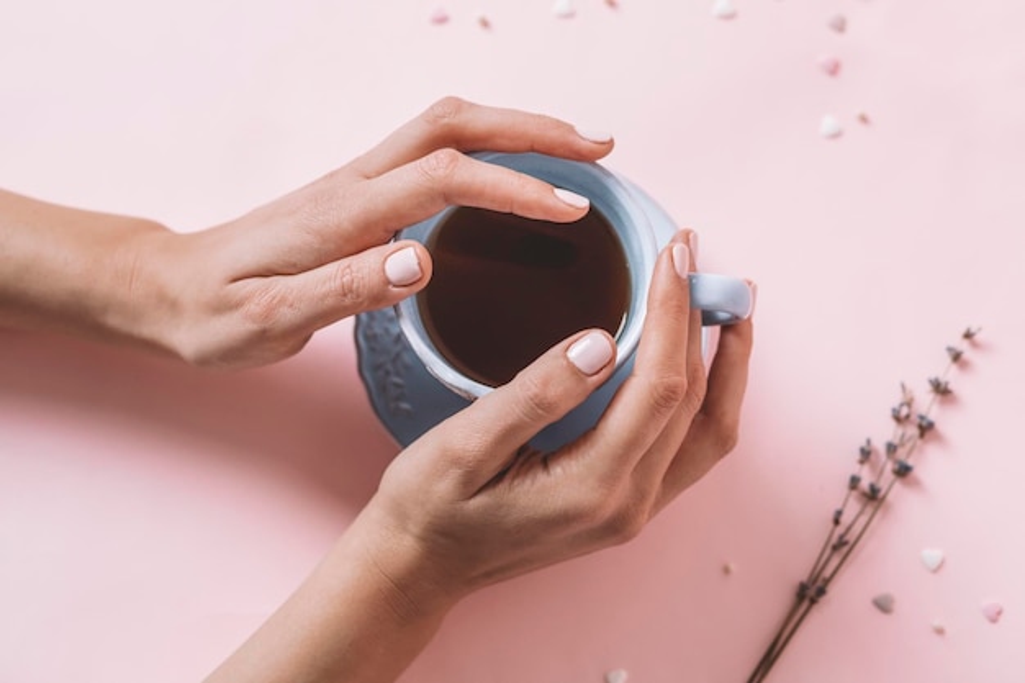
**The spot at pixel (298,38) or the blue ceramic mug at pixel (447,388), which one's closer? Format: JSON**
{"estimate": "blue ceramic mug at pixel (447,388)"}

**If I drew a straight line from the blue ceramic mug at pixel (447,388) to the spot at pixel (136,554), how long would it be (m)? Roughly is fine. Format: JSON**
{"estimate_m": 0.15}

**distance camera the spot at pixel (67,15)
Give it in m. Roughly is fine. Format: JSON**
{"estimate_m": 0.60}

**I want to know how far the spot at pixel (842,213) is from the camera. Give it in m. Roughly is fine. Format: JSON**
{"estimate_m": 0.56}

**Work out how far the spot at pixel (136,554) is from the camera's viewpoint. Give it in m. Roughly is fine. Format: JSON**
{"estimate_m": 0.55}

